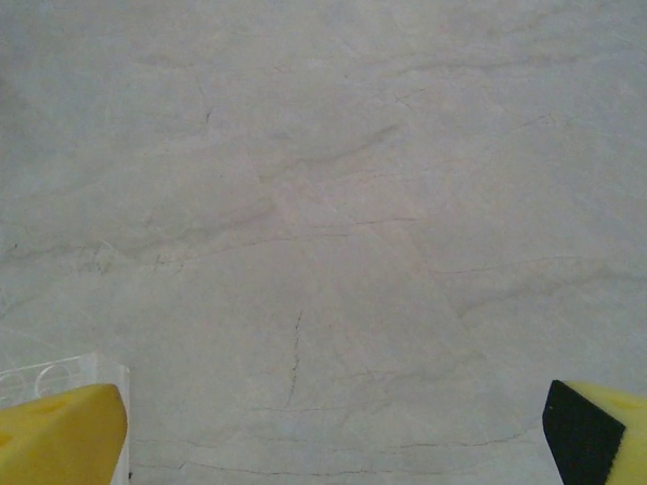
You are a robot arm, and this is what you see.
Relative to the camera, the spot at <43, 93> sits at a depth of 29.7 cm.
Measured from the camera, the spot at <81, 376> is 20.6 cm away.
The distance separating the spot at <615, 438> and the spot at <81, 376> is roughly 21.8 cm.
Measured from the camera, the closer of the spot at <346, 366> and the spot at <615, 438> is the spot at <615, 438>.
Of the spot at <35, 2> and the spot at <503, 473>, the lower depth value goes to the spot at <503, 473>.
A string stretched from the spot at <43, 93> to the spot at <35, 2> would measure 10.8 cm.
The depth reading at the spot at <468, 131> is 27.0 cm.
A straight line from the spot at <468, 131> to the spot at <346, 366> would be 16.7 cm long.
